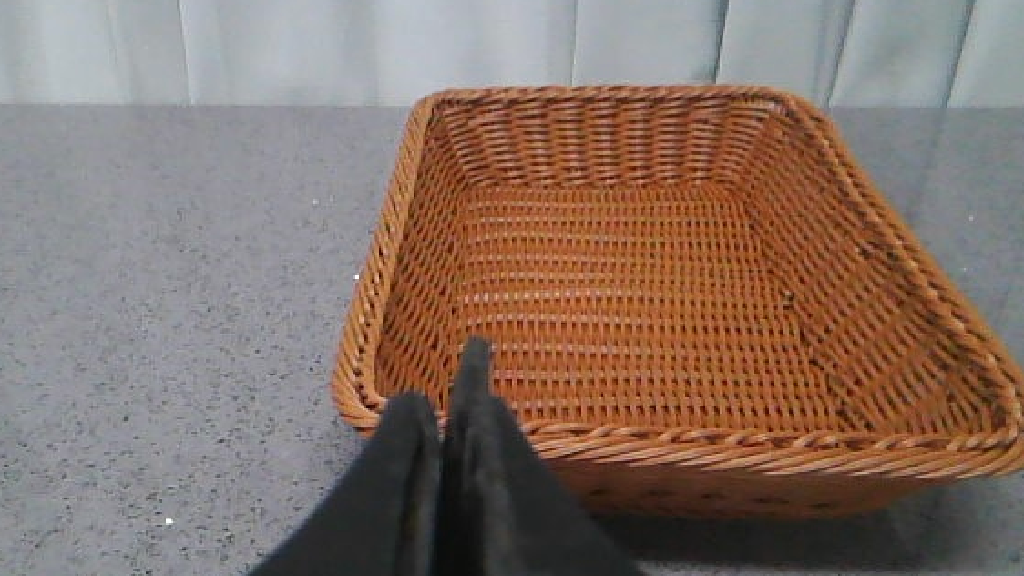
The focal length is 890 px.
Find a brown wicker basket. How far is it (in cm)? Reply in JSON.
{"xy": [727, 338], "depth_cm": 43.1}
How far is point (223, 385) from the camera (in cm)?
42.0
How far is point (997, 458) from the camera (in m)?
0.282
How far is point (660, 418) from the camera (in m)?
0.383
